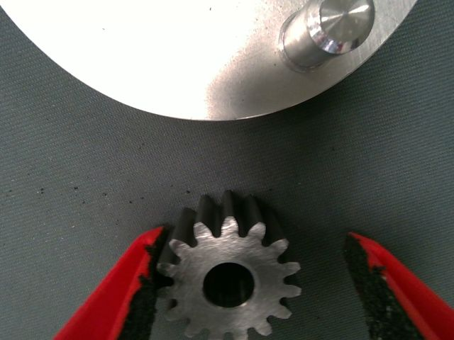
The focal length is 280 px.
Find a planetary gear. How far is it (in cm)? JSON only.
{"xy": [227, 279], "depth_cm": 8.6}
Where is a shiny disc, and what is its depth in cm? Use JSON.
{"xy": [176, 57], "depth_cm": 8.0}
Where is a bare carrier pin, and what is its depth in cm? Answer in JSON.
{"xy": [328, 30], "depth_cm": 5.7}
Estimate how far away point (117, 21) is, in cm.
7.7
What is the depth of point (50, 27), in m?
0.08
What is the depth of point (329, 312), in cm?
11.0
